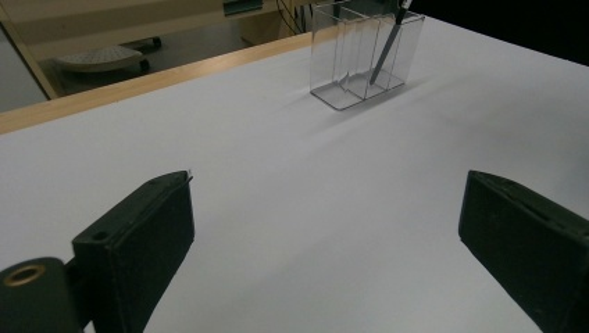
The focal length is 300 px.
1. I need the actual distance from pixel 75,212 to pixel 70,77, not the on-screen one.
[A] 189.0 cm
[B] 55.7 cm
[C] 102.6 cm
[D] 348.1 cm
A
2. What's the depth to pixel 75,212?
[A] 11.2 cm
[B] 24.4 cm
B
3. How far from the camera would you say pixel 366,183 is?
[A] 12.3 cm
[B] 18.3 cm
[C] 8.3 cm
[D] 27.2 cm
D
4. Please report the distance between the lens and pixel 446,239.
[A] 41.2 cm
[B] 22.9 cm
B
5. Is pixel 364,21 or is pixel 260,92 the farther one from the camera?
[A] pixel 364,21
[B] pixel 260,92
B
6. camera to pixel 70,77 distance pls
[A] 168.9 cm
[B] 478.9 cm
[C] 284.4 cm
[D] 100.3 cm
A
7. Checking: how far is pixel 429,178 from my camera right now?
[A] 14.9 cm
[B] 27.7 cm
B
